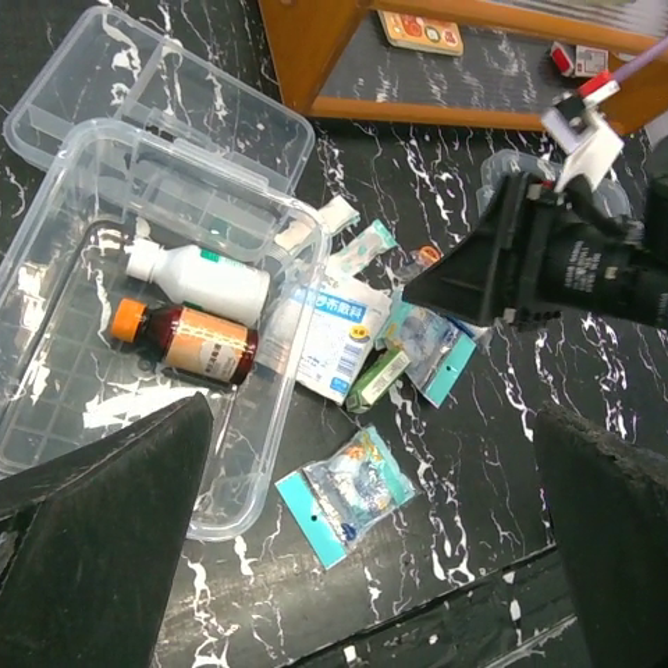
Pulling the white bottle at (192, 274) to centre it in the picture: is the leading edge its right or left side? Right.
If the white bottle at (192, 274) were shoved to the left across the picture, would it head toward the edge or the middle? The edge.
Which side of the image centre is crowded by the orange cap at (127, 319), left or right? Left.
